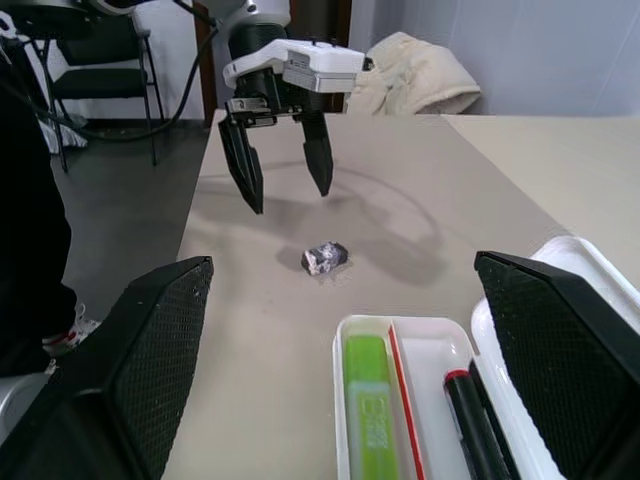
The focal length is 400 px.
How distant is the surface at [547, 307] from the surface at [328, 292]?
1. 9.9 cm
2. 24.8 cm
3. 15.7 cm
2
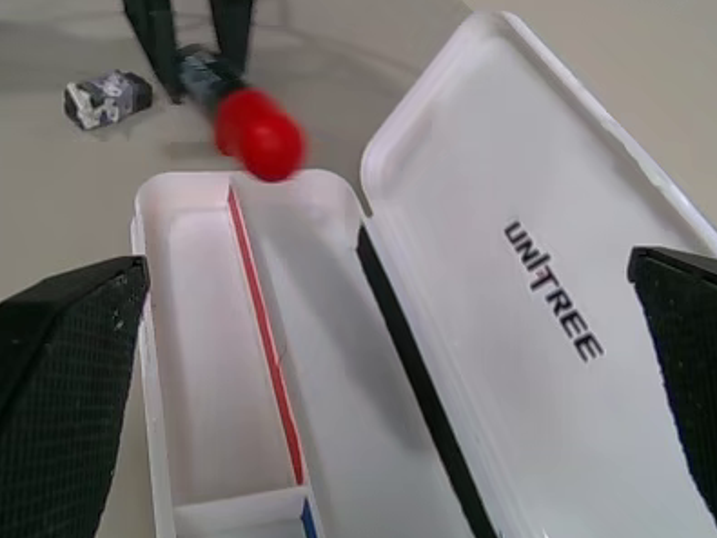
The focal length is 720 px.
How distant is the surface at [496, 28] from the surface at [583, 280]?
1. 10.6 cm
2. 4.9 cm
1
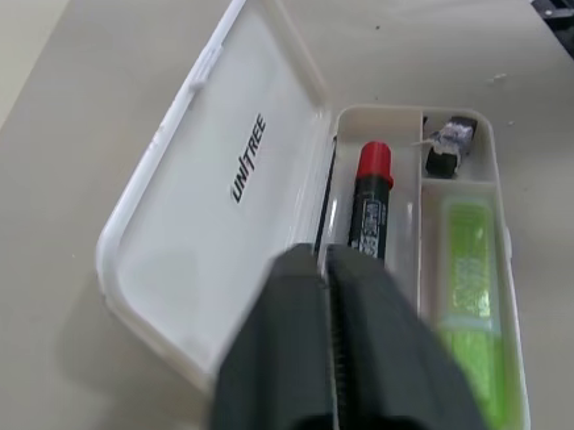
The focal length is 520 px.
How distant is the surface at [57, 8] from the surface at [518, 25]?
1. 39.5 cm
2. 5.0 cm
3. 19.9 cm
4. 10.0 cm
1
